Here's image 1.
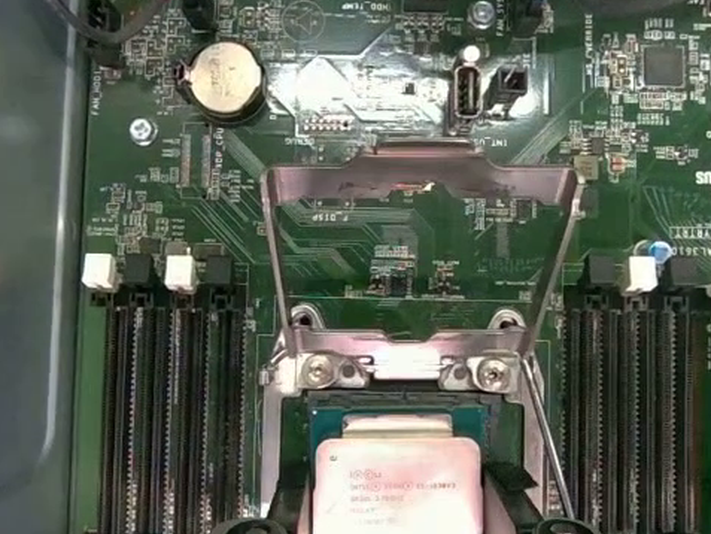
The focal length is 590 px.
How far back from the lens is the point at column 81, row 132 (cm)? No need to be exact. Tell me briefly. Looks like 16 cm.
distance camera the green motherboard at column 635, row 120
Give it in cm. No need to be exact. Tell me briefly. Close to 16 cm.
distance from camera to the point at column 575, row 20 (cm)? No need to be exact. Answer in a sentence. That's 17 cm.
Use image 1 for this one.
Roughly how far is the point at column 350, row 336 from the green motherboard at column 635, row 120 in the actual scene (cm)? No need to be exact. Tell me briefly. Around 10 cm, point to point.
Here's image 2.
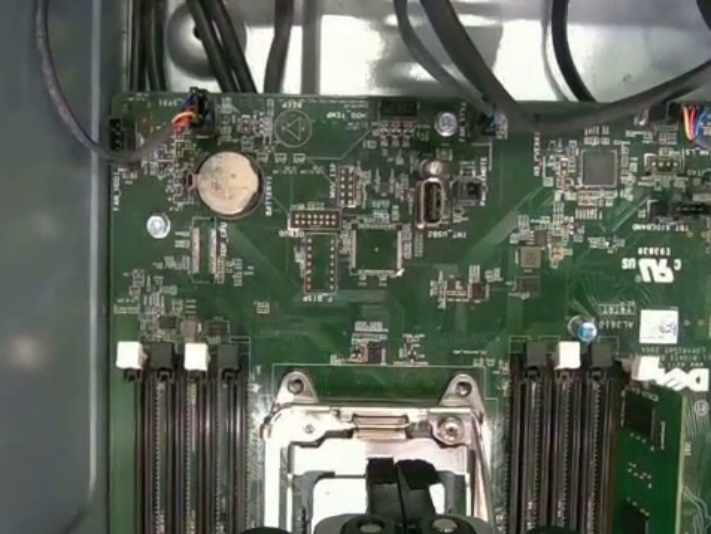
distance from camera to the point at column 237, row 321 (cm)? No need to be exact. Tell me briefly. 20 cm.
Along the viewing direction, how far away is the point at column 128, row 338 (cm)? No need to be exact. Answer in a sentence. The camera is 20 cm from the point at column 128, row 338.
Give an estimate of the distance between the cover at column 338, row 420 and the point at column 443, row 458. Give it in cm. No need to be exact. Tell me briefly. Estimated: 4 cm.
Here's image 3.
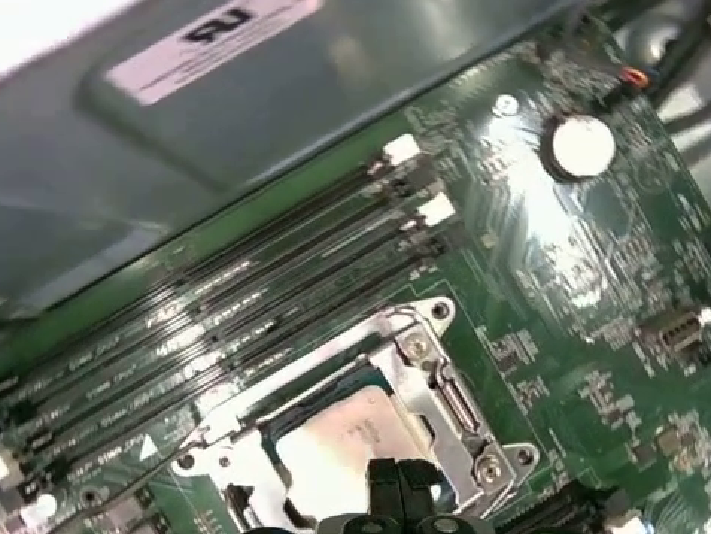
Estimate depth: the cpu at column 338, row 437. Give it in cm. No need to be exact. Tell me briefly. Depth: 18 cm.
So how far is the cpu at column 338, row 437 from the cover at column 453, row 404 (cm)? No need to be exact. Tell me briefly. Close to 4 cm.
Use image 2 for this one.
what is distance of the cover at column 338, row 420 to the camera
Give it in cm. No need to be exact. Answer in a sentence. Its depth is about 19 cm.
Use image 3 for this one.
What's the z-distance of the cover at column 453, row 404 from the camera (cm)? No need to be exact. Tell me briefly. 19 cm or so.
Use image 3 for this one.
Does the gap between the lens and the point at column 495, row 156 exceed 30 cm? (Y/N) N.
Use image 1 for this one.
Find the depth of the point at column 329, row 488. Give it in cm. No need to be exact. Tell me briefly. 15 cm or so.
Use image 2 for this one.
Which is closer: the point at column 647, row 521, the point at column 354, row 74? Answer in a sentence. The point at column 647, row 521 is nearer the lens.
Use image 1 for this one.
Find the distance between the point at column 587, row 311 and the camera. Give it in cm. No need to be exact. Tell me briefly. Looks like 16 cm.
